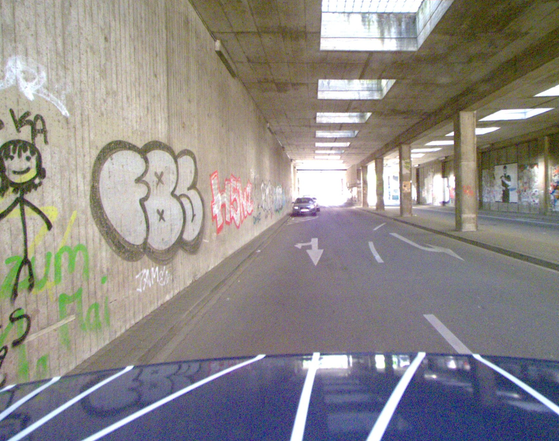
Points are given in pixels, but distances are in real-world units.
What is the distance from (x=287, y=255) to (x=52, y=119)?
6.66 m

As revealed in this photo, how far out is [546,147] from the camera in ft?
51.0

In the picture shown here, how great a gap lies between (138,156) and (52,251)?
5.18 ft

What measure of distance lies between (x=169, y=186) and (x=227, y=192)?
3.02m

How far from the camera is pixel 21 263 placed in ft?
8.36

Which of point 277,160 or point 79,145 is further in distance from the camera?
point 277,160

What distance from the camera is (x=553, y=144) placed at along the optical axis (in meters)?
15.2

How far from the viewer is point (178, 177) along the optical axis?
5.08 m

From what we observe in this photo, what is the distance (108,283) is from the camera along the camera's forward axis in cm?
346

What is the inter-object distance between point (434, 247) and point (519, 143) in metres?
15.1

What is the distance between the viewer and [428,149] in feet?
80.1

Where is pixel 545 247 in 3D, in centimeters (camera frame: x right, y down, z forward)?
(690, 72, 735)

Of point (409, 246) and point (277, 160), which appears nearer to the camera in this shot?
point (409, 246)

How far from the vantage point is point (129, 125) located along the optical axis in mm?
3812

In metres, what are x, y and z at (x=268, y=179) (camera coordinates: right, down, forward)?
(-0.42, -1.93, 14.72)

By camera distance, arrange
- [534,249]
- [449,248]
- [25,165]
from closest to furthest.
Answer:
[25,165] → [534,249] → [449,248]

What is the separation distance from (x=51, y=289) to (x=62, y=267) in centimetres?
18

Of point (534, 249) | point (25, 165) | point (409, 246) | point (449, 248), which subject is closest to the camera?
point (25, 165)

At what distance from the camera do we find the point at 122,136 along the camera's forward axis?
367 centimetres

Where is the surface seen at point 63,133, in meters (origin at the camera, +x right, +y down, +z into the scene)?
(-1.83, -0.76, 2.88)

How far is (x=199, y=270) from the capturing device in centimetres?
599

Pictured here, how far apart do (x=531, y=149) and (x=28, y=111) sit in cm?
2300

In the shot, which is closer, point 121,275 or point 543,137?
point 121,275
